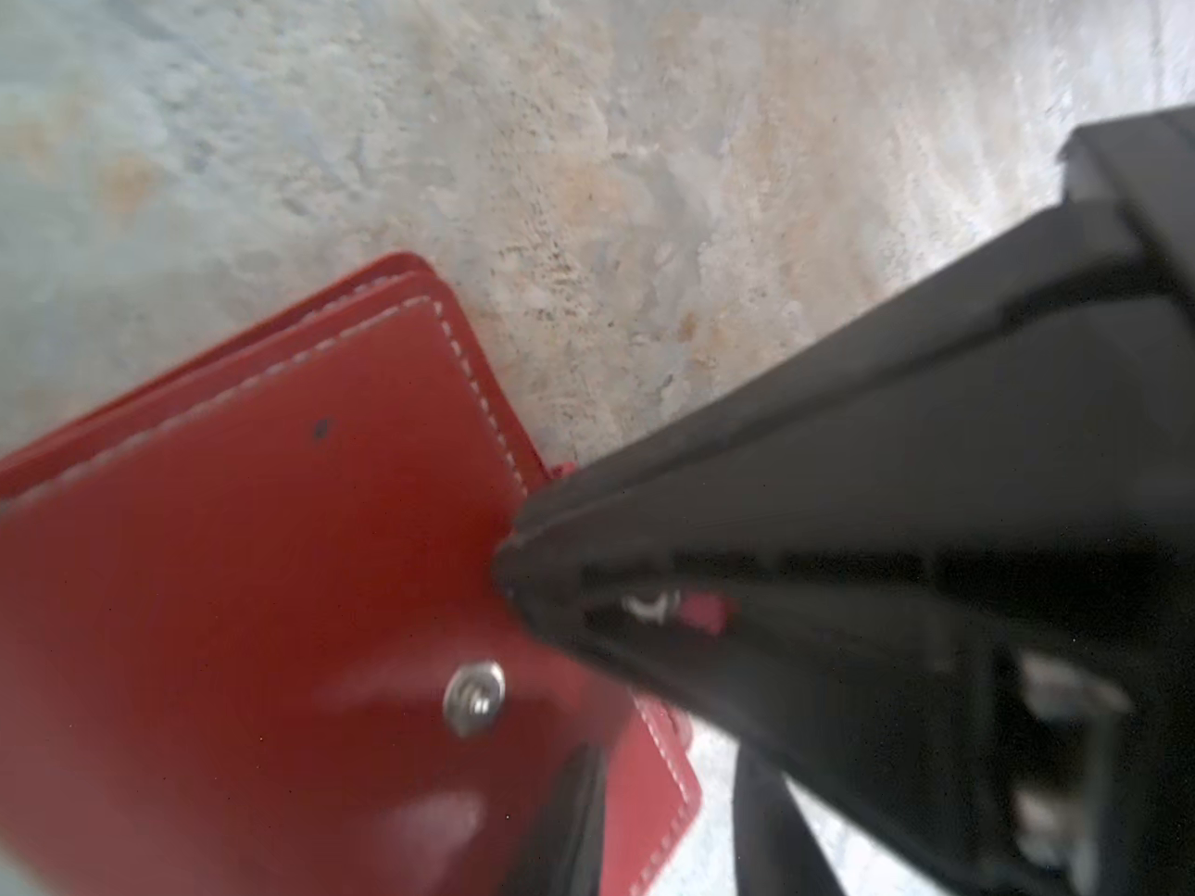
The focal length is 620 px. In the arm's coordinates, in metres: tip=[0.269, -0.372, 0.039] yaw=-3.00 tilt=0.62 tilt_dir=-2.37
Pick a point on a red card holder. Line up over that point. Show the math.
Red card holder: at (151, 639)
Where the gripper would land: (616, 718)
Gap right in the picture ≈ -0.061 m
Gap up in the picture ≈ 0.029 m
Picture right, in the arm's axes = (cos(yaw), sin(yaw)) = (cos(-3.00), sin(-3.00)) = (-0.990, -0.141)
Picture up, in the arm's axes = (-sin(yaw), cos(yaw)) = (0.141, -0.990)
Move = gap right · picture right + gap up · picture up = -0.061 · (-0.990, -0.141) + 0.029 · (0.141, -0.990) = (0.064, -0.020) m
New position = tip + move = (0.269, -0.372) + (0.064, -0.020) = (0.333, -0.392) m
Length of the move = √(0.064² + (-0.020)²) = 0.067 m
Lined up already (within 0.02 m)? 0.067 ≥ 0.02, so no
